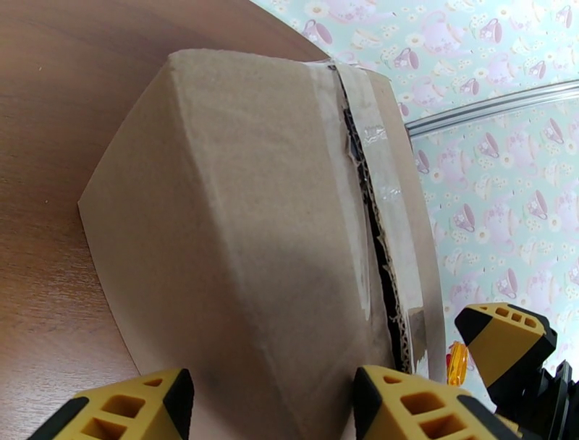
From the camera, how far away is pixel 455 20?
0.347 metres

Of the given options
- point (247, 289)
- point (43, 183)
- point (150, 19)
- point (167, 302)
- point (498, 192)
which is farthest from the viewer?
point (498, 192)

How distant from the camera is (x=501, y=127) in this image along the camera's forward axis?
543 millimetres

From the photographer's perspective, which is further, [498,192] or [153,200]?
[498,192]

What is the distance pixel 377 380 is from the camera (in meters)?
0.075

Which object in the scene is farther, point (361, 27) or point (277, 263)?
point (361, 27)

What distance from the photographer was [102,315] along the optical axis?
0.570ft

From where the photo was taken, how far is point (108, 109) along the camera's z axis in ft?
0.632

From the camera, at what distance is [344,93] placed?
102mm

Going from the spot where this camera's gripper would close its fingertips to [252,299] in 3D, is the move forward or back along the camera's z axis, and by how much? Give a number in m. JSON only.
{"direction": "back", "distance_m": 0.023}

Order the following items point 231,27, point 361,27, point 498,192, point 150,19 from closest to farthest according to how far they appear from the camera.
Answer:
point 150,19 → point 231,27 → point 361,27 → point 498,192

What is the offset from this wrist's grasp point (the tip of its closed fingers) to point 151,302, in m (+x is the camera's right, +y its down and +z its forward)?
(-0.049, -0.020, 0.017)

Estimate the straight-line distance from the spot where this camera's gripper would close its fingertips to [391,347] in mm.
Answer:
44

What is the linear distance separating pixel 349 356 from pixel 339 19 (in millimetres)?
500

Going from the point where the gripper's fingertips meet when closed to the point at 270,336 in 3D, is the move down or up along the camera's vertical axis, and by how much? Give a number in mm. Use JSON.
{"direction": "up", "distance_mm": 23}

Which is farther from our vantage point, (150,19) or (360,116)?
(150,19)

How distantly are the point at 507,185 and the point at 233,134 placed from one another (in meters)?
0.722

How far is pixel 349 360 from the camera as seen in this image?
8.5 centimetres

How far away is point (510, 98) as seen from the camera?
0.496 m

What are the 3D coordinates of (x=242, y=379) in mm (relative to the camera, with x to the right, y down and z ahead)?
(-9, 41, 75)

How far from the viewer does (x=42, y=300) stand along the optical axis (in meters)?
0.145

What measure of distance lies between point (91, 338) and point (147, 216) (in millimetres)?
135

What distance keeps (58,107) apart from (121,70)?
0.064m

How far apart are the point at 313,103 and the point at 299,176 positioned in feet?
0.091

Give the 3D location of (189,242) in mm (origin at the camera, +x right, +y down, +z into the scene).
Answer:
(-21, 4, 74)

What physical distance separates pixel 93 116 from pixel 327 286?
0.670 feet

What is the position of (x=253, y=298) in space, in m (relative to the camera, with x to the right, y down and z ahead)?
(-0.005, 0.016, 0.068)
